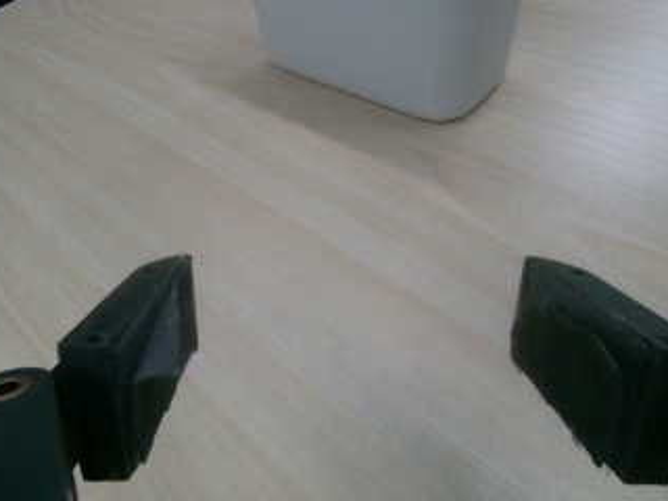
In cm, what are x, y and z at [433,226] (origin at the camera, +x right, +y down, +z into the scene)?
(4.3, -1.1, 20.2)

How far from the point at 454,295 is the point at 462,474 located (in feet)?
0.214

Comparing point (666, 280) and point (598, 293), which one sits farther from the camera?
point (666, 280)

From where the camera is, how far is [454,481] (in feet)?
0.467

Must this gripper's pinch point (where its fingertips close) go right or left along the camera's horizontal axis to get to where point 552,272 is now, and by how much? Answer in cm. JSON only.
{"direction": "right", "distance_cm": 3.8}

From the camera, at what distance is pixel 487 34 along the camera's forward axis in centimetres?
20.8

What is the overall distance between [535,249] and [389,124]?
103 millimetres

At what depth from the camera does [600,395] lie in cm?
7.6

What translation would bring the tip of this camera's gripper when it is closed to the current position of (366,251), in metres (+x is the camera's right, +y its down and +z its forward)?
(0.010, -0.006, 0.086)

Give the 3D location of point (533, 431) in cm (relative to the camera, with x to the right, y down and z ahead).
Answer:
(6.4, 5.8, 14.9)

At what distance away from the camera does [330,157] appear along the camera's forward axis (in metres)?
0.236

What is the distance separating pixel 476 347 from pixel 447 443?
1.43 inches

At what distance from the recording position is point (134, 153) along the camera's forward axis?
0.845 ft

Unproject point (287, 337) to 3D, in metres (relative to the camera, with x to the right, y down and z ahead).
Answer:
(-0.019, 0.034, 0.178)

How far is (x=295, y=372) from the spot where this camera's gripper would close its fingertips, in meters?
0.070

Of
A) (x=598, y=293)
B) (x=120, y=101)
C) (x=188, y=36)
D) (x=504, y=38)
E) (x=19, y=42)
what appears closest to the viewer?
(x=598, y=293)

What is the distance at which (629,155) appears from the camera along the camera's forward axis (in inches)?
8.48

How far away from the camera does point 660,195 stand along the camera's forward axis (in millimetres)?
200

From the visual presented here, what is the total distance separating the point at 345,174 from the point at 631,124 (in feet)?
0.465

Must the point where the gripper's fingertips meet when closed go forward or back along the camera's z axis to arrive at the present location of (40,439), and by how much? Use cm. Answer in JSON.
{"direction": "back", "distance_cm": 6.1}

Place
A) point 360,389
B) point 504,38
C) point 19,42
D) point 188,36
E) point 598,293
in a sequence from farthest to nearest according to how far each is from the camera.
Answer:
point 19,42 > point 188,36 > point 504,38 > point 360,389 > point 598,293

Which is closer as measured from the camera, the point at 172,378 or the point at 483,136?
the point at 172,378

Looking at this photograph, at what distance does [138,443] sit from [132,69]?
313 millimetres

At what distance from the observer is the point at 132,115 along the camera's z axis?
0.917ft

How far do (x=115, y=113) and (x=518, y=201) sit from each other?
0.245 metres

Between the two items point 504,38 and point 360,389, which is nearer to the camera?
point 360,389

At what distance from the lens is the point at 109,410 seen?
65 millimetres
